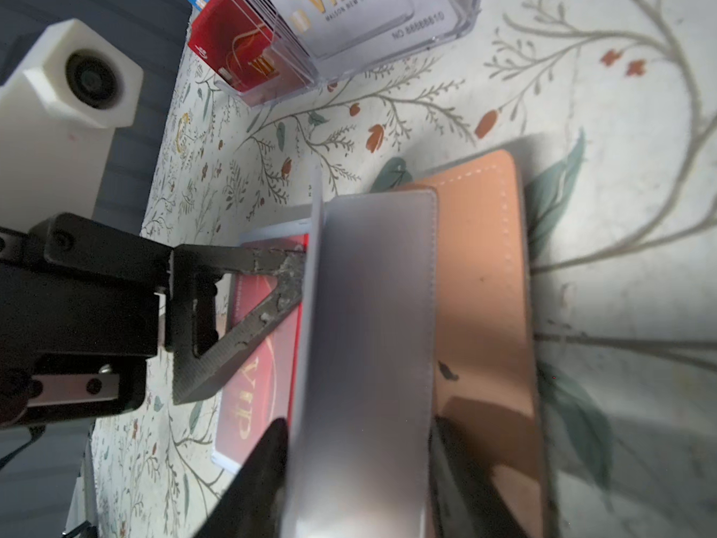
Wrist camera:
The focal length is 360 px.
Q1. Left or right of the gripper: the red card seen at [264, 366]? Tell me briefly.
A1. Left!

Q2. How far is it, along the gripper's heading, from the fingertips to the red card seen at [264, 366]? Tell me briefly.
A2. Approximately 4.6 centimetres.

